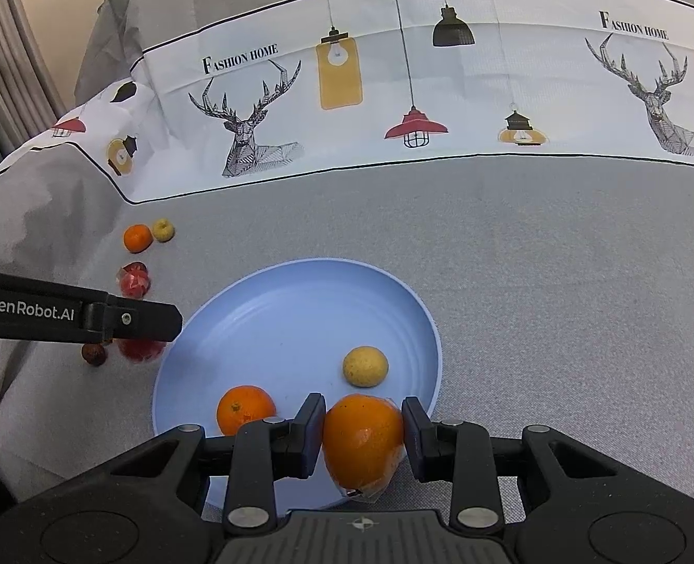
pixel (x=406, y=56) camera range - 47.6 centimeters
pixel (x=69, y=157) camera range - 42.7 centimeters
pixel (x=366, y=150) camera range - 48.0 centimeters
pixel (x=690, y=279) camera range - 23.5 centimeters
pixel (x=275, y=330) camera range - 29.3 centimeters
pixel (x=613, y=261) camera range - 27.1 centimeters
